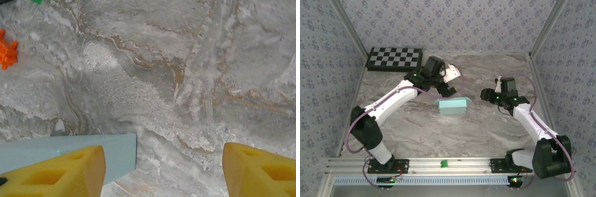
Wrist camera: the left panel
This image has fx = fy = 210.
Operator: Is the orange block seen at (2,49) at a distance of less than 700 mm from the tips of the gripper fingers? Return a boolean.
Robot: true
